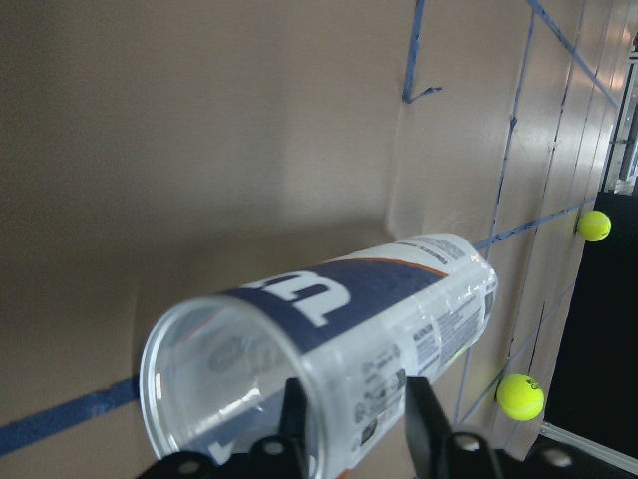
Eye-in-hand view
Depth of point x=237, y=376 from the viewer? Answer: Approximately 7.8 in
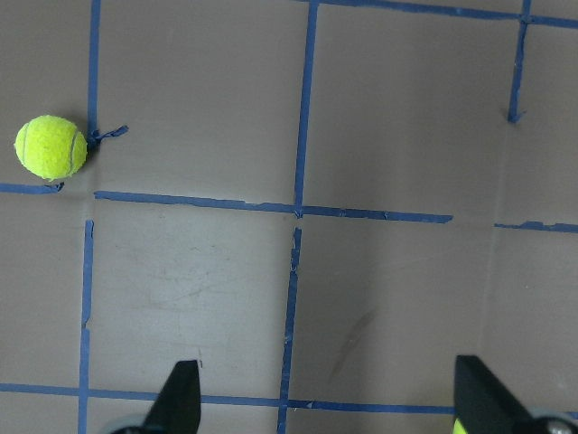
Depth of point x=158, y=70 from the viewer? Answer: Approximately 18.5 in
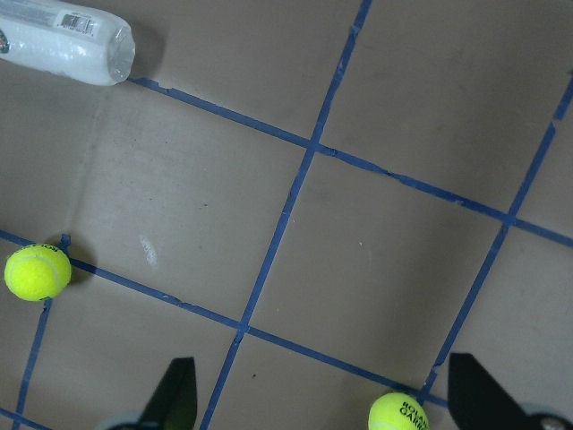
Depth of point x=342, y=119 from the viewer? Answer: Approximately 18.2 in
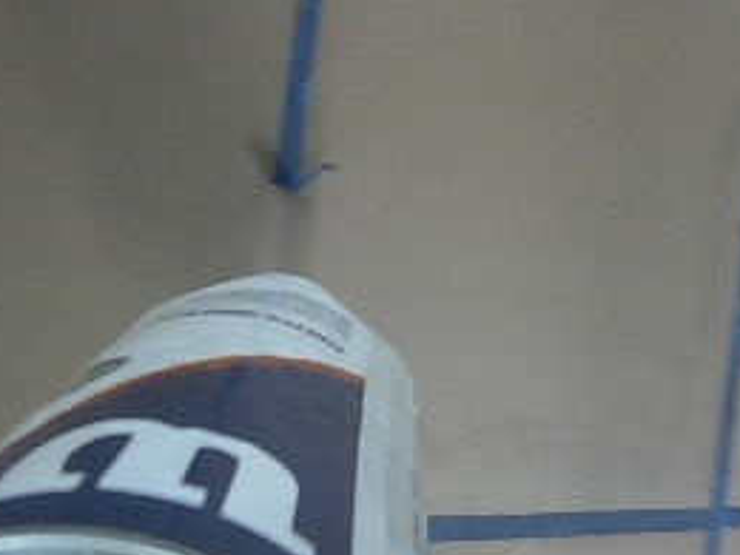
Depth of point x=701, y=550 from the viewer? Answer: Approximately 23.2 in
